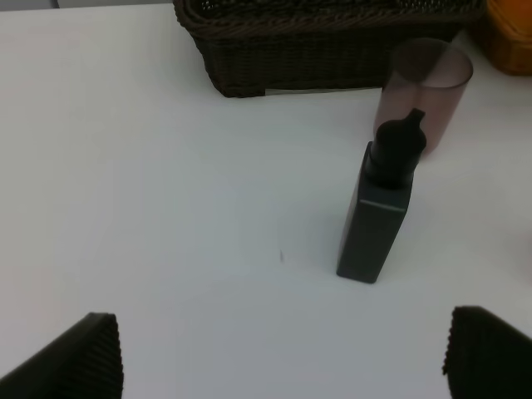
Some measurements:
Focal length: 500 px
<question>Do the fingers need to come up or go down in the wrist cam's view to aim at the dark basket @ (332, 49)?</question>
<answer>Going by the hand-eye camera, the hand must shift toward the dark basket @ (332, 49) up.</answer>
<question>What lateral correction lines the TCP up with the dark green pump bottle @ (379, 216)?</question>
<answer>I need to move sideways to line up with the dark green pump bottle @ (379, 216), and the move is 2.7 inches to the right.</answer>
<question>In the direction the gripper is pointing, how far off is the mauve cup @ (424, 91)?</question>
<answer>The along-axis distance from the fingertips to the mauve cup @ (424, 91) works out to 12.7 inches.</answer>
